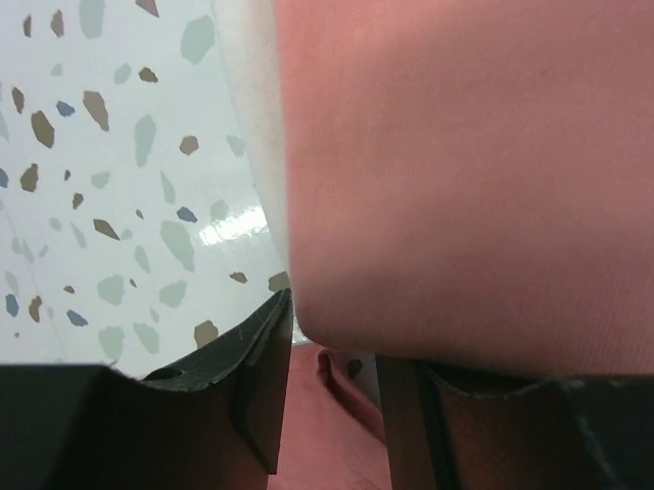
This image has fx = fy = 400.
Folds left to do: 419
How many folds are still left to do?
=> There are 419 folds left to do.
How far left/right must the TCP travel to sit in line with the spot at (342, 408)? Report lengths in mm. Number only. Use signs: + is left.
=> -4
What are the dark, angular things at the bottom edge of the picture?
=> The gripper's fingers.
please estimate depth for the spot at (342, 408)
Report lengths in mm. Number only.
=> 146
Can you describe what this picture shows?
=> A close-up from a gripper camera shows pinkish-red fabric-like material close to the lens and between the dark gripper fingers, over a white surface speckled with brown, blue and grey-green chips.
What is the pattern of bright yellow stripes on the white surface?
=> It has speckled chips, not yellow stripes.
